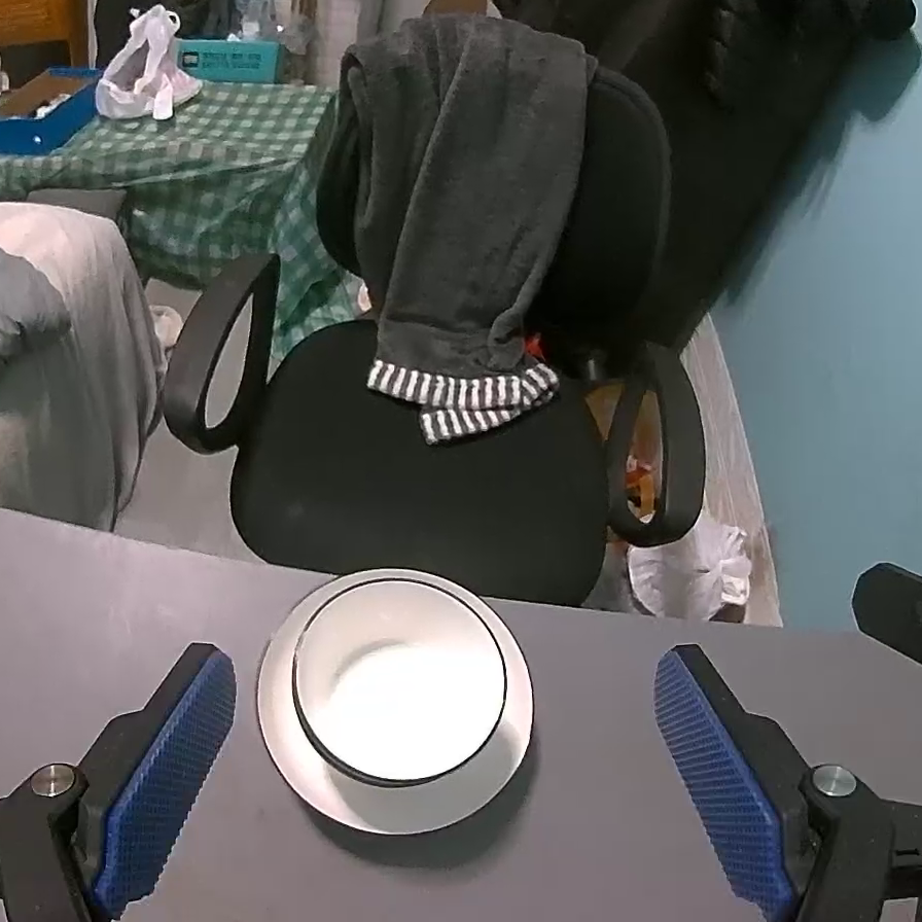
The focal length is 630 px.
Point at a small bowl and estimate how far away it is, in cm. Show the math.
Position in the image: (396, 670)
Edges: (295, 702), (503, 661)
Size in the image = √((503 − 295)² + (702 − 661)²) = 212 px
Actual size ≈ 10.8 cm
Distance = focal length × actual size ÷ size in the image = 630 × 10.8 ÷ 212 = 32.1 cm
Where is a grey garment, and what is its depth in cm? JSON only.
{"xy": [471, 108], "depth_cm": 63.4}
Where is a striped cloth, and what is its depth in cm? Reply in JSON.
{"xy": [459, 405], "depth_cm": 80.8}
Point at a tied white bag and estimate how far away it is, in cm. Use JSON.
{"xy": [145, 80], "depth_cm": 121.8}
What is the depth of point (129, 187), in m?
1.204
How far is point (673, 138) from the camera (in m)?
0.809
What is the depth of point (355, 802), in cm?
32.7
